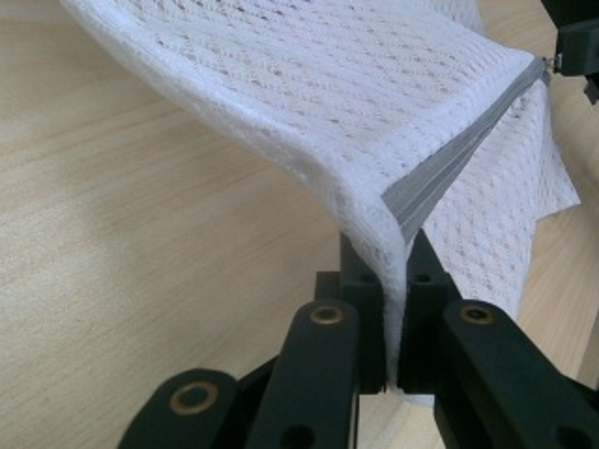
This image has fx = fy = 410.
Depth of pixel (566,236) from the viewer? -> ~12.0 inches
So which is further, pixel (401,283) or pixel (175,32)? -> pixel (175,32)
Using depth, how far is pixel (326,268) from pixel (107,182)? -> ~3.2 inches
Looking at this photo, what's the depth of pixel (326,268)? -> ~6.4 inches
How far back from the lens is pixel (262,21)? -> ~6.9 inches
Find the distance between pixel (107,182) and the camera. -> ~5.1 inches
